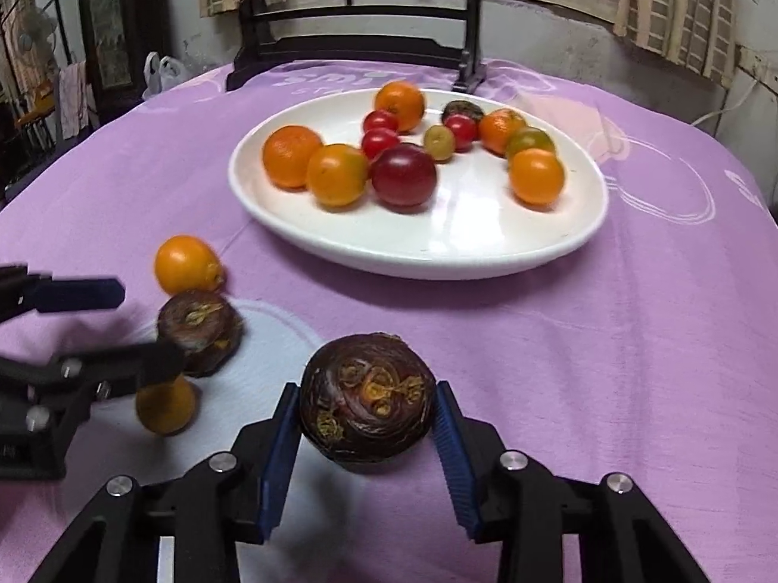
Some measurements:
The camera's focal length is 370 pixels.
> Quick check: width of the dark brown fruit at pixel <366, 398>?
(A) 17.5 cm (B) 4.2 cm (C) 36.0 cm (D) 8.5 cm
(B) 4.2 cm
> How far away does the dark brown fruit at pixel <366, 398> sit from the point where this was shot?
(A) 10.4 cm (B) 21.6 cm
(A) 10.4 cm
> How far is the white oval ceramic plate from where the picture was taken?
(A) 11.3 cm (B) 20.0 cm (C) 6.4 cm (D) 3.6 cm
(B) 20.0 cm
